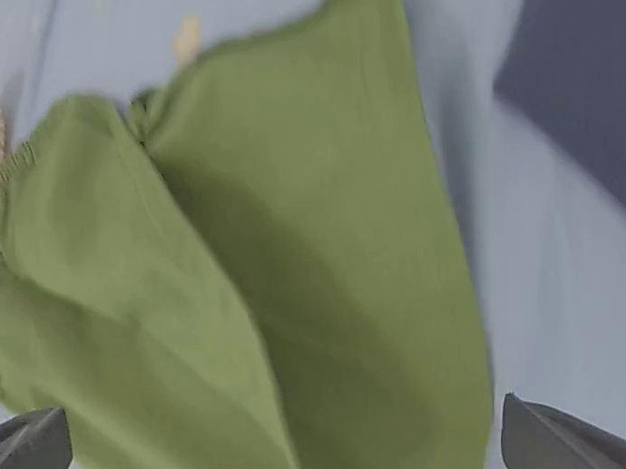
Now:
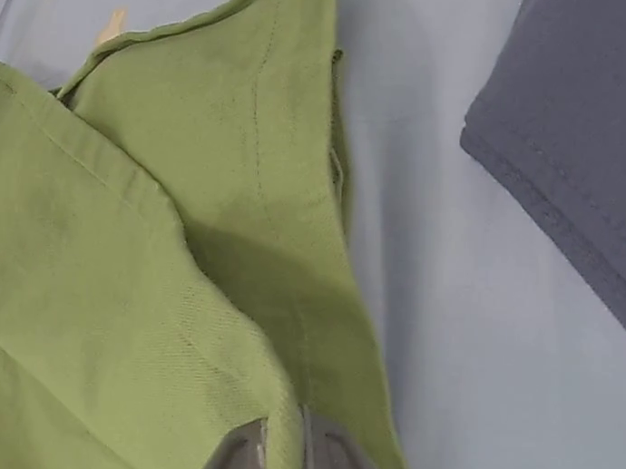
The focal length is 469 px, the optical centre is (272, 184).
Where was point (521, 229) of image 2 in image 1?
[534, 148]
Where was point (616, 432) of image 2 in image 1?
[608, 263]
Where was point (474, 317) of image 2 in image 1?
[510, 206]
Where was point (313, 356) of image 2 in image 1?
[410, 243]
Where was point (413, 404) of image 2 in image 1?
[478, 268]
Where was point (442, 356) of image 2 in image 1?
[493, 234]
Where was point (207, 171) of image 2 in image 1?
[316, 132]
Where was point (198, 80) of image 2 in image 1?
[299, 69]
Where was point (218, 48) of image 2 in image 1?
[310, 45]
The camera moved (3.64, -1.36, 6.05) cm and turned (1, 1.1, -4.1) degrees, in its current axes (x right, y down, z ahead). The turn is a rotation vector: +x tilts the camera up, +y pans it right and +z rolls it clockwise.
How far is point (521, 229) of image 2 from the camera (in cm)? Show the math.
In image 1: (534, 148)
Lens distortion: too large to triangulate
Estimated depth ≈ 9.8 cm
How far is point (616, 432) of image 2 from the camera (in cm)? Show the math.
In image 1: (608, 263)
Lens distortion: too large to triangulate
Estimated depth ≈ 7.5 cm
